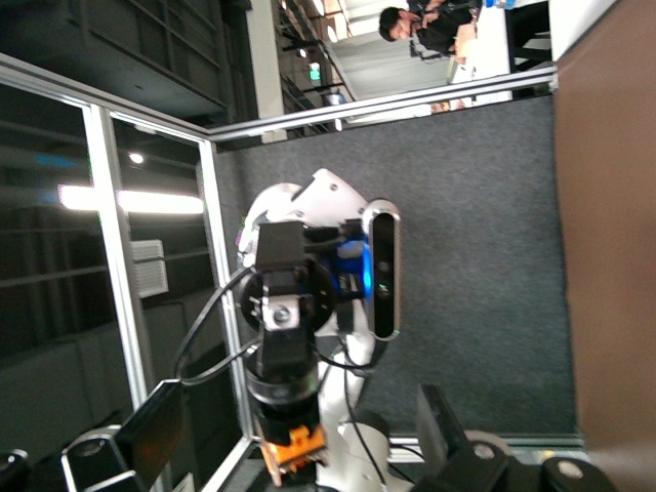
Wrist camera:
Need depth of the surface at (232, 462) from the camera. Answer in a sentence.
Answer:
As far as I can tell, the surface at (232, 462) is 4.6 ft from the camera.
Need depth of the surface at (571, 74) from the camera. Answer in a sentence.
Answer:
The distance from the camera to the surface at (571, 74) is 3.5 ft.
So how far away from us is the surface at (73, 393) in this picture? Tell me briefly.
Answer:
The surface at (73, 393) is at a depth of 8.2 ft.
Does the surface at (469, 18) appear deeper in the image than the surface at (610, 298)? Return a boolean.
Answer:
True
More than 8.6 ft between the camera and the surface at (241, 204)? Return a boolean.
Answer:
False
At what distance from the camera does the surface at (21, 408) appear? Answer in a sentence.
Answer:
In camera coordinates, the surface at (21, 408) has a depth of 7.2 ft.
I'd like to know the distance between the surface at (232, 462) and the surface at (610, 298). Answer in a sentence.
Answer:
A straight line from the surface at (232, 462) to the surface at (610, 298) would be 4.3 ft long.
